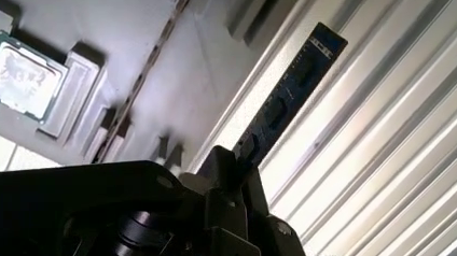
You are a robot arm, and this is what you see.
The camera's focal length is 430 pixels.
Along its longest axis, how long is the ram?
5.2cm
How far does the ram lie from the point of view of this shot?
12.6cm
